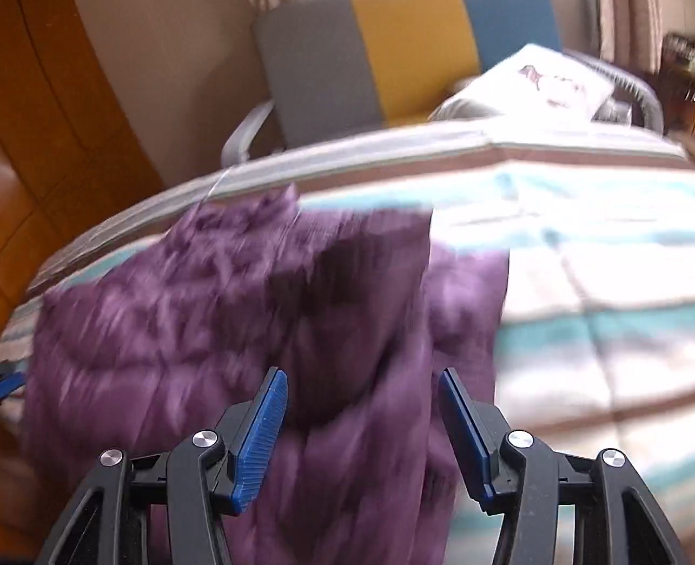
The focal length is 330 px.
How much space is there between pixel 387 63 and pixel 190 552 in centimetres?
116.8

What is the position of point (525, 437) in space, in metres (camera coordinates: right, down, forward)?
(0.046, 0.040, 0.071)

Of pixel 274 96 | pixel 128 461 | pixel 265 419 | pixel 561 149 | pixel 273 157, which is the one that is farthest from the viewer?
pixel 274 96

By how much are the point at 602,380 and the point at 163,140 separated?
1858 millimetres

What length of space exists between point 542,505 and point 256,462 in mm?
73

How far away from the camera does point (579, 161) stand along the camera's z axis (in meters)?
0.317

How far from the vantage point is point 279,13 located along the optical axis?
2.749 feet

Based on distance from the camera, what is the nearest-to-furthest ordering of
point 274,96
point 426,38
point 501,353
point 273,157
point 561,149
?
point 501,353
point 561,149
point 273,157
point 426,38
point 274,96

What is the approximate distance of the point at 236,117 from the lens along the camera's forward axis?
52.62 inches

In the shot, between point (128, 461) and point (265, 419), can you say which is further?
point (265, 419)

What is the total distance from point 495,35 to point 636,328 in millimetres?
1110

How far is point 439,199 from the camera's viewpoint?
0.327 m

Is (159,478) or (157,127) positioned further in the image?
(157,127)

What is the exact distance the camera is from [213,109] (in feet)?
4.297

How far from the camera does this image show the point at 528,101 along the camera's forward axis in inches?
22.89

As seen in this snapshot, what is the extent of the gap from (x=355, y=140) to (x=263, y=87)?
1.055 m

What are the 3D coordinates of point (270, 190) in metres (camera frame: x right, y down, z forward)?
(-0.106, -0.124, 0.434)

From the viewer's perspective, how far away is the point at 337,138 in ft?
3.425

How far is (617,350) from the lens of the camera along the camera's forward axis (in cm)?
16.7

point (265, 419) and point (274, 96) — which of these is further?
point (274, 96)

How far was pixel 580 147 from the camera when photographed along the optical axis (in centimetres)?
33.7

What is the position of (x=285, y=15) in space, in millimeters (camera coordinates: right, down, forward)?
(-219, -896, 842)

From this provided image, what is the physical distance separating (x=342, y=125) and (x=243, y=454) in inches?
44.63
